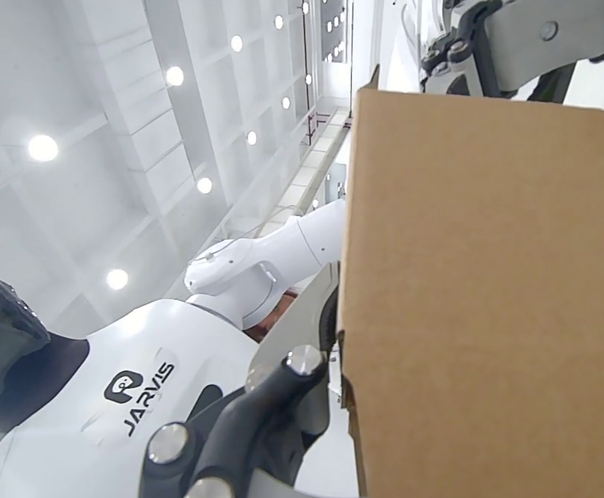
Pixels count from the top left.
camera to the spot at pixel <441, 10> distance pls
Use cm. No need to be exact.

21 centimetres

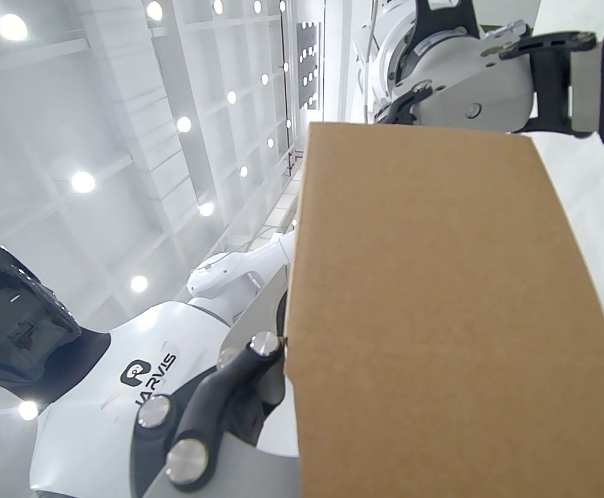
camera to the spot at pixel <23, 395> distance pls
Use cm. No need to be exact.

37 centimetres

